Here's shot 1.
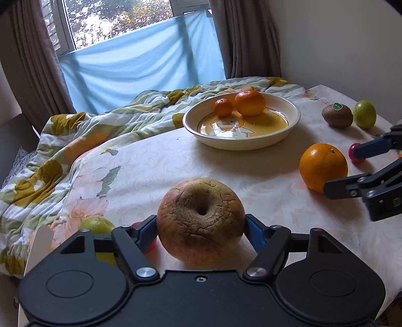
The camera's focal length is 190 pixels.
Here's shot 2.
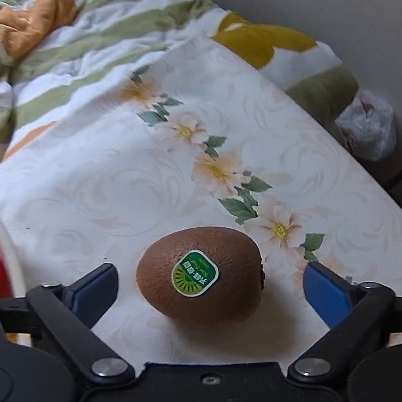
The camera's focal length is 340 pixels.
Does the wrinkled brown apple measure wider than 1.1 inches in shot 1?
Yes
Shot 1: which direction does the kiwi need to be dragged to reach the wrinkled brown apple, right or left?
Left
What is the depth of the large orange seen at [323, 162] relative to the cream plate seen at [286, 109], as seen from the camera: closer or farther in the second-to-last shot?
Closer
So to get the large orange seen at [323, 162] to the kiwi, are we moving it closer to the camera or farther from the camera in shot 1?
Farther
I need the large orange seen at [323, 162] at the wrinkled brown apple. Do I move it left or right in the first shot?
Left
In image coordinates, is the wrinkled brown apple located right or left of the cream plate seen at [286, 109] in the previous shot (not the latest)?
Left
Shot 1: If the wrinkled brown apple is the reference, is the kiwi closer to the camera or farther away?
Farther
